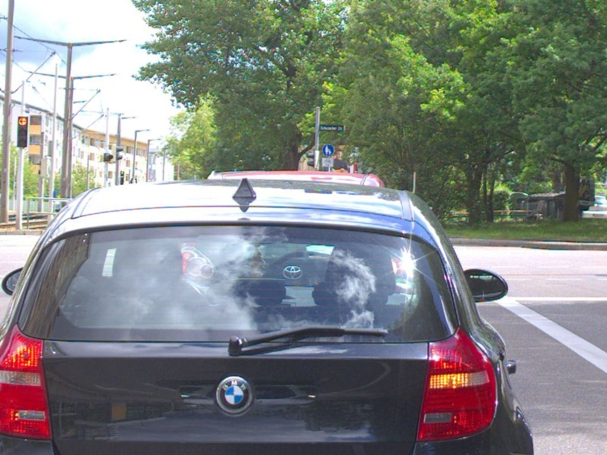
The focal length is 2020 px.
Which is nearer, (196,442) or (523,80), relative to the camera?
(196,442)

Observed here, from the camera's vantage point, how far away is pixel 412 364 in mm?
5402

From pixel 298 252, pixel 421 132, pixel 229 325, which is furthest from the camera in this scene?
pixel 421 132

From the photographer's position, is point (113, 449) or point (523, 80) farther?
point (523, 80)

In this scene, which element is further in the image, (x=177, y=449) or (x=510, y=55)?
(x=510, y=55)

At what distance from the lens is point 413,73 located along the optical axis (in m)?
70.4

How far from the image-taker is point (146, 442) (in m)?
5.32

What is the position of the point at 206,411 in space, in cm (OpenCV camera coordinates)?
(-26, 48, 534)

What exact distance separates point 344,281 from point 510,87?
189 feet

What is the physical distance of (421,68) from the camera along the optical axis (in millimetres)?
64644

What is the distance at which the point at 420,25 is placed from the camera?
72.3m

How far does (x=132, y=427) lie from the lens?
17.7 feet

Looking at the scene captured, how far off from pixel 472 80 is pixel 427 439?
5864 centimetres

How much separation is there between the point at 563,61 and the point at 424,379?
52.2 m

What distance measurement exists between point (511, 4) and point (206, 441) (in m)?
61.9

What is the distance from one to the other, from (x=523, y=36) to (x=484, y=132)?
4104mm

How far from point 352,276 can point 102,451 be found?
1627mm

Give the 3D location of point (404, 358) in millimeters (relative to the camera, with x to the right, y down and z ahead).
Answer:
(276, 355, 5526)

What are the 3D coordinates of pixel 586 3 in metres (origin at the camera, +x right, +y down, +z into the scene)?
(8.17, -6.42, 57.98)

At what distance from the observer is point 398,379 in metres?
5.39

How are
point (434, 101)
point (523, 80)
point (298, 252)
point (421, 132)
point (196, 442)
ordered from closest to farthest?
point (196, 442) → point (298, 252) → point (523, 80) → point (434, 101) → point (421, 132)

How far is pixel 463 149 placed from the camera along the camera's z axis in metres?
67.9

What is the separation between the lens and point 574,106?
65201mm
